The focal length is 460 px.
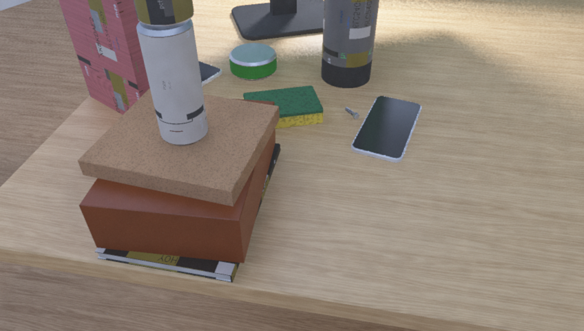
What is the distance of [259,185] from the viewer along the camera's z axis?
56.1 centimetres

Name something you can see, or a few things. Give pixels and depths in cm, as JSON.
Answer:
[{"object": "phone", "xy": [387, 129], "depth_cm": 69.6}, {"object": "monitor", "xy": [279, 18], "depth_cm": 100.2}, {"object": "box", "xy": [189, 165], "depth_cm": 48.6}, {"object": "sponge", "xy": [293, 105], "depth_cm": 71.4}]

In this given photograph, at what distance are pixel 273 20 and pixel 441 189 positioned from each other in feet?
1.873

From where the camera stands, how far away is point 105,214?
1.566 feet

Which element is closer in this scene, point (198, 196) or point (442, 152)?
point (198, 196)

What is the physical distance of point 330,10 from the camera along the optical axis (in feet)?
2.398

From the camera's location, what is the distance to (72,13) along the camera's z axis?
2.193 feet

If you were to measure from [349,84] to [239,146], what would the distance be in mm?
347

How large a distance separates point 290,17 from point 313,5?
0.278 ft

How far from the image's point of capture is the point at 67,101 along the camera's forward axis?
1.936m

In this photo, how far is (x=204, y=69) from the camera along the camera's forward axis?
2.738 feet

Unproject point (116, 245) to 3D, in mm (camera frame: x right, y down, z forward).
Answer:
(-193, 88, 510)

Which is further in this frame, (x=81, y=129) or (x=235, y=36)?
(x=235, y=36)

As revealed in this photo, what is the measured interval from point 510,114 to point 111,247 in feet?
2.033

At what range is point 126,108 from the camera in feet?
2.359

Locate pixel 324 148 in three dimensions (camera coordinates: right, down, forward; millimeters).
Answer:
(47, -25, 674)

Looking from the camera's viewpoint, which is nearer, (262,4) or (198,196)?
(198,196)

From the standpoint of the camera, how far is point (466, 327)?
0.466 metres
